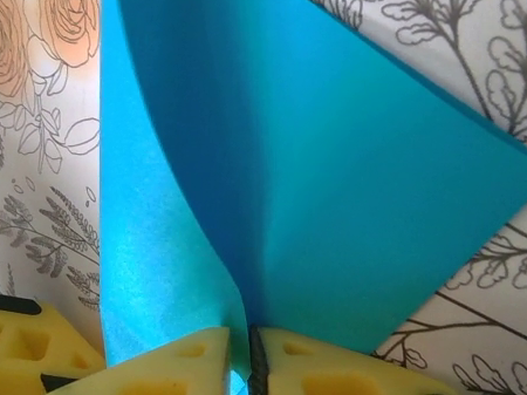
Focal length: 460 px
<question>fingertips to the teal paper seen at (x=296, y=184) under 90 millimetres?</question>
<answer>Yes.</answer>
